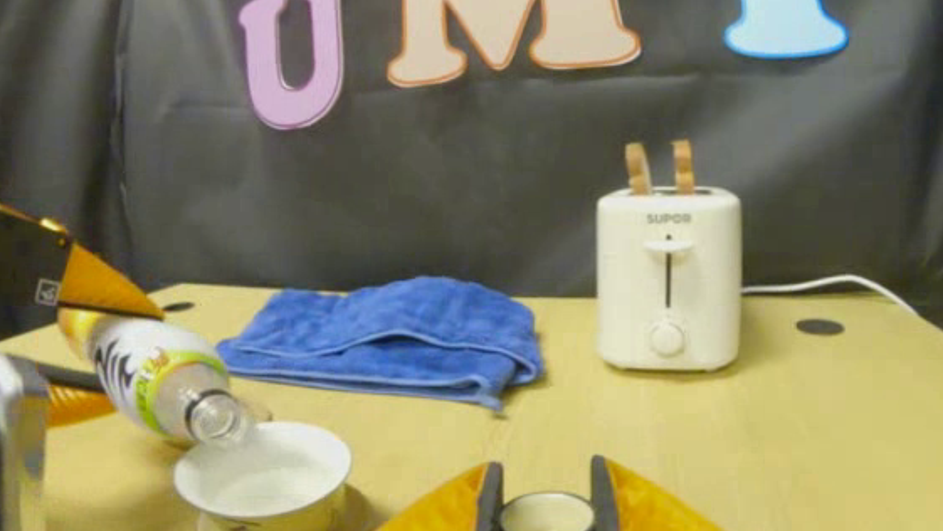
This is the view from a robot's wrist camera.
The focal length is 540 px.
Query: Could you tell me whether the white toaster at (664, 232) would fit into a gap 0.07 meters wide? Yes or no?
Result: no
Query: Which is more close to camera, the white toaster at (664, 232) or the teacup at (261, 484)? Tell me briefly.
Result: That would be the teacup.
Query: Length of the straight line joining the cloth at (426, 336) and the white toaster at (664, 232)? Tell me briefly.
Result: 0.237 meters or so.
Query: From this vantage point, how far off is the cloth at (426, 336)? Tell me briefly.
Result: Approximately 0.479 meters.
